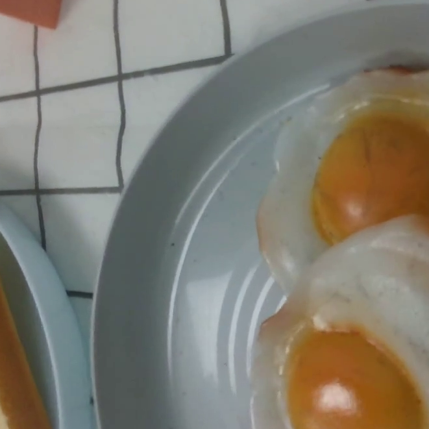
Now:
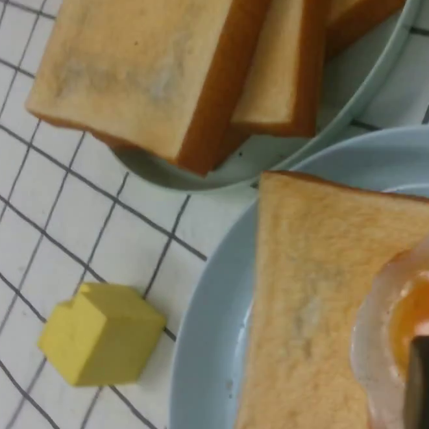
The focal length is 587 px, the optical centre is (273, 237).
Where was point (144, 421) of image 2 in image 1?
out of view
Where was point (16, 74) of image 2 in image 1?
out of view
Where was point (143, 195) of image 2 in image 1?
out of view
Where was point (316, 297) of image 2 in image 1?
out of view
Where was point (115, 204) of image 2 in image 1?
out of view
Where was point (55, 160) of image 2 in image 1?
out of view
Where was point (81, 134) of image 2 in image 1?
out of view
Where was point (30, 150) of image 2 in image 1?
out of view
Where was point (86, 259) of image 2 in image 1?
out of view
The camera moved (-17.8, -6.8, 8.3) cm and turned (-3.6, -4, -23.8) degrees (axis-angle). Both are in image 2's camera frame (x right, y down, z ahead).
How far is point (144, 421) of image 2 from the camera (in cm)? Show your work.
In image 1: out of view, so can't triangulate
Depth by eye ≈ 27.3 cm
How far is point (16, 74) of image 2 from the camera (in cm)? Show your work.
In image 1: out of view, so can't triangulate
Depth by eye ≈ 40.8 cm
